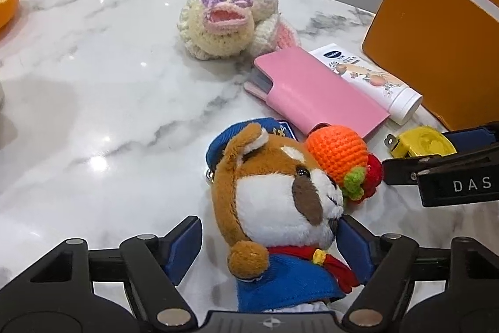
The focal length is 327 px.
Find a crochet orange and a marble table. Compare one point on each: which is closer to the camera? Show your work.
Crochet orange: at (336, 153), depth ≈ 17.9 cm
Marble table: at (94, 70), depth ≈ 23.5 cm
Depths: 17.9 < 23.5
Answer: crochet orange
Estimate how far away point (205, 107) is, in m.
0.236
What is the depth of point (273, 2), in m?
0.249
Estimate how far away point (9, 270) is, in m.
0.125
